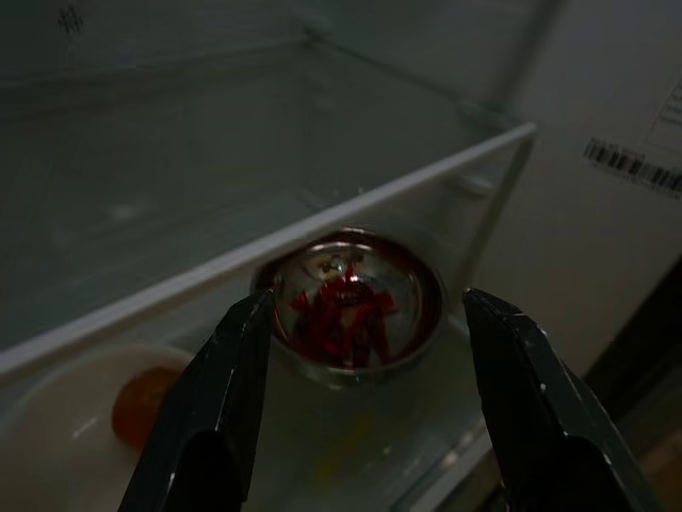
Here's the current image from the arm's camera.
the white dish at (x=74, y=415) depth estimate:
31 centimetres
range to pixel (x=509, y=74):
33 centimetres
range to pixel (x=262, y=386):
9 centimetres
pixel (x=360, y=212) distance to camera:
24 centimetres
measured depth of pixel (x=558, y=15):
29 centimetres
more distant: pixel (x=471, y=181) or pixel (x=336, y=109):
pixel (x=336, y=109)
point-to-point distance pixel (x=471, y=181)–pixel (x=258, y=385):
34 centimetres
